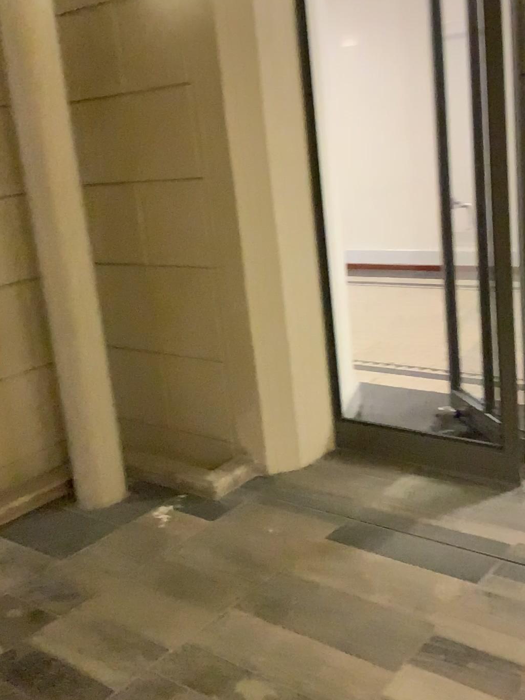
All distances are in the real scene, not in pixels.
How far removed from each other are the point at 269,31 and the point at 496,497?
205 centimetres

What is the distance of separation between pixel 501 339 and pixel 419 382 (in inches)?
60.3

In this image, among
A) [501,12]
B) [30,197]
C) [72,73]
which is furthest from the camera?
[72,73]

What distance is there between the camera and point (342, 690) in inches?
87.7

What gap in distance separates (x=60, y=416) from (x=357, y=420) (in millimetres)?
1367

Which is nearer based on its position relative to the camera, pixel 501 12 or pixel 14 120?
pixel 501 12

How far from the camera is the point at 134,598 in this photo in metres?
2.77

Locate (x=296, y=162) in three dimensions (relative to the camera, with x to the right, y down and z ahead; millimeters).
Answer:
(145, -802, 3478)

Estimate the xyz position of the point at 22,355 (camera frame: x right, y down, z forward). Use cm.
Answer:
(-111, 2, 380)

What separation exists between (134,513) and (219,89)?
1752mm

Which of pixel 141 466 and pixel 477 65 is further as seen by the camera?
pixel 141 466

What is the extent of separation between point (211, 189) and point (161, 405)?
3.72ft

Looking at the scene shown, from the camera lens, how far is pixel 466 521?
119 inches

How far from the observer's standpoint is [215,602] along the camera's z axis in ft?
8.86

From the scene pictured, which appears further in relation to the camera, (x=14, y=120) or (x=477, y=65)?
(x=14, y=120)

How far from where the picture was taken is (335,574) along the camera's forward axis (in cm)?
279

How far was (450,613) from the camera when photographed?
2.51 m

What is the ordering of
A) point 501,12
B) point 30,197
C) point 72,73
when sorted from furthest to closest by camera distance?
point 72,73 > point 30,197 > point 501,12

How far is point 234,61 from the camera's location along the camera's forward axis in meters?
3.21

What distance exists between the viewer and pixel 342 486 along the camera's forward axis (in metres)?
3.44

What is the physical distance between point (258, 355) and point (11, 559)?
49.5 inches

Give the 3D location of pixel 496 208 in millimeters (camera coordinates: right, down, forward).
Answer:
(877, -529, 3061)

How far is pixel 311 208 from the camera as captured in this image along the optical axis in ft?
11.9
